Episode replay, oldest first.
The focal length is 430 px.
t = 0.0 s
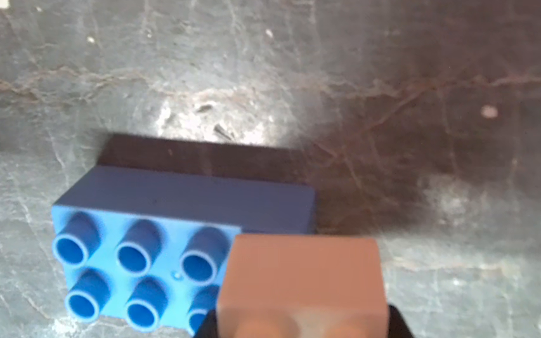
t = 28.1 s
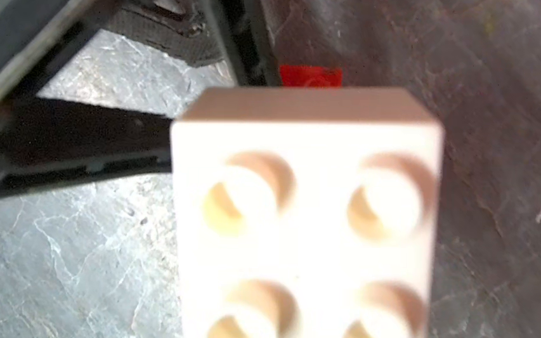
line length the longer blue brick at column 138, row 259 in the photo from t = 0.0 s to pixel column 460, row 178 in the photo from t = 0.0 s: 0.08 m
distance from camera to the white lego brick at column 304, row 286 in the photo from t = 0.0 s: 0.09 m
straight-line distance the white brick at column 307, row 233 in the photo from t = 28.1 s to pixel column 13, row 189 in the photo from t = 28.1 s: 0.05 m
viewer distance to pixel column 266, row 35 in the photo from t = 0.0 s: 0.10 m
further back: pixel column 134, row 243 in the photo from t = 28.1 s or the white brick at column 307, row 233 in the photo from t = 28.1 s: Pixel column 134, row 243 in the photo from t = 28.1 s
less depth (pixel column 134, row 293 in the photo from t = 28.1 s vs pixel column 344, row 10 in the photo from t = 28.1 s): Pixel column 344, row 10 in the photo from t = 28.1 s
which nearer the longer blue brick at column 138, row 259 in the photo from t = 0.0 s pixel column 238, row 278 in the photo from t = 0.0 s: Pixel column 238, row 278 in the photo from t = 0.0 s
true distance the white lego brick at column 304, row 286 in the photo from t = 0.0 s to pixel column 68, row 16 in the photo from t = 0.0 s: 0.08 m
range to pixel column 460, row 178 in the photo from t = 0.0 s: 0.10 m
